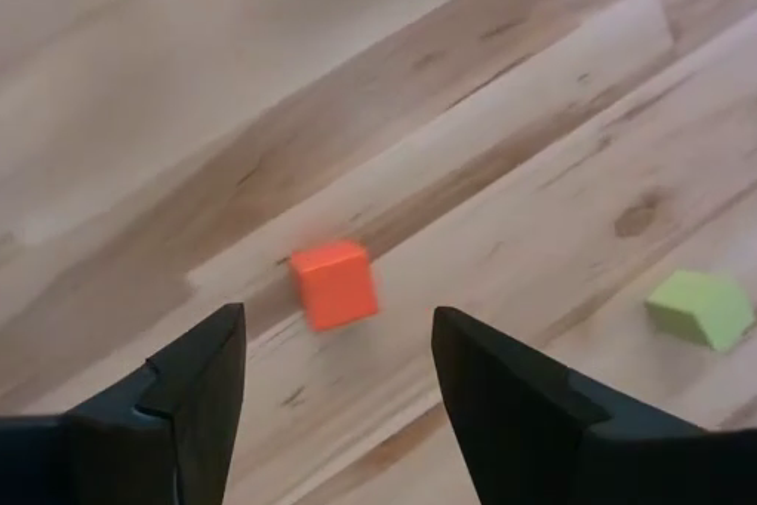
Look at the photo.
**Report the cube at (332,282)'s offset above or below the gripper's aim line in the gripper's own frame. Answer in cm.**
Move the gripper 2.6 centimetres down.

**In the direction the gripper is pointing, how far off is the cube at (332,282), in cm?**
Estimated 8.6 centimetres.

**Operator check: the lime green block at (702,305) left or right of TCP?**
My answer: right.

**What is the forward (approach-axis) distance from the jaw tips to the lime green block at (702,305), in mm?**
Approximately 130 millimetres.

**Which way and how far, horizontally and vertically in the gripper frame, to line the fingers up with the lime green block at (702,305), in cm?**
You'd move 19.8 centimetres right and 6.0 centimetres down.

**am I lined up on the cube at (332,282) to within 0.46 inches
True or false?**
False

